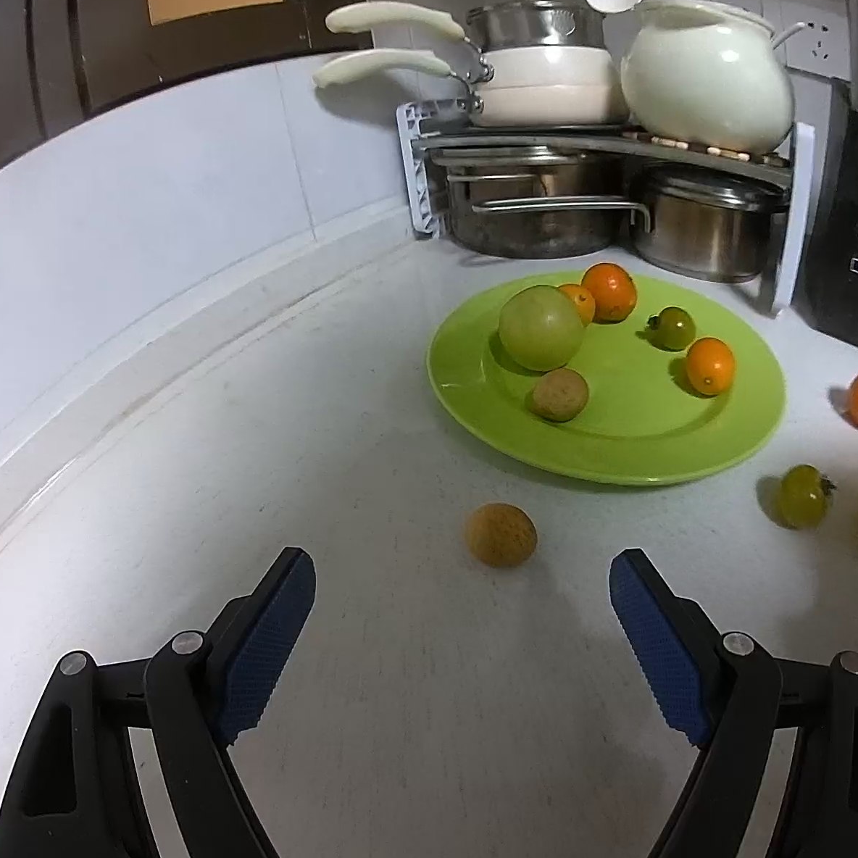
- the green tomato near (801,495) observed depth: 16 cm
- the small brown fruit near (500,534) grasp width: 3 cm
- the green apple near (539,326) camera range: 24 cm
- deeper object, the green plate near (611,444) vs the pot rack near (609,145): The pot rack
